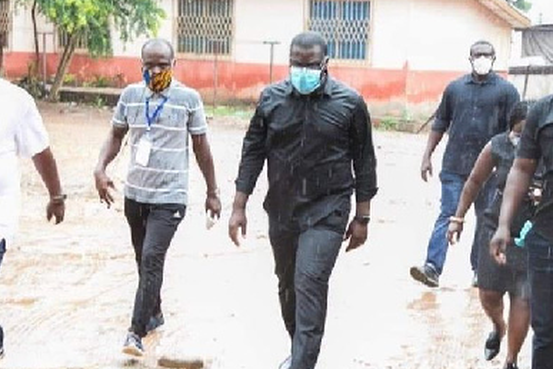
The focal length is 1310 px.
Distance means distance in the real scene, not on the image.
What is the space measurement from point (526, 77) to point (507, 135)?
22.0 metres

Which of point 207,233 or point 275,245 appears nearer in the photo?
point 275,245

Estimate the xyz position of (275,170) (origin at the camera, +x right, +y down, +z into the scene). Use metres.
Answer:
(-0.01, -0.07, 6.49)

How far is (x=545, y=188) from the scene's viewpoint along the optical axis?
5.57 m

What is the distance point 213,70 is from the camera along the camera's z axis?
104 ft

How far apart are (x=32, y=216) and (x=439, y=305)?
16.8 ft

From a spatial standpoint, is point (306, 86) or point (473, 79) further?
point (473, 79)

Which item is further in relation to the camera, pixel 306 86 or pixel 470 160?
pixel 470 160

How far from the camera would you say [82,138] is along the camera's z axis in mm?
21064

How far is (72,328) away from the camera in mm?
7957

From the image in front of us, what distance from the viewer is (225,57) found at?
1247 inches

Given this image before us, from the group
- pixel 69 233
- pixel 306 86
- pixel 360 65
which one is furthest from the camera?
pixel 360 65

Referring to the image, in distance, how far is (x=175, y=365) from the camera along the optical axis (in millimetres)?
6966

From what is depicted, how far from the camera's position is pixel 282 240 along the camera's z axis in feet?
21.5

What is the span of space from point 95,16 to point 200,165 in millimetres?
18499

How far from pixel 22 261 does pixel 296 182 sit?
4.44 m

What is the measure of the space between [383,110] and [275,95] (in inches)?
912

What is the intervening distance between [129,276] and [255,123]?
3.58 meters

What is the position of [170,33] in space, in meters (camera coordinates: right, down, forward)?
(-2.62, -3.74, 32.59)

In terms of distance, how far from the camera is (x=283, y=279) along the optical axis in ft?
21.9

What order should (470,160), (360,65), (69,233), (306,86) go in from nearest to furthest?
(306,86) → (470,160) → (69,233) → (360,65)

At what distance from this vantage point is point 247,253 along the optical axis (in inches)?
437

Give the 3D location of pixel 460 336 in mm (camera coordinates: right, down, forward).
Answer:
(1140, 941, 8047)
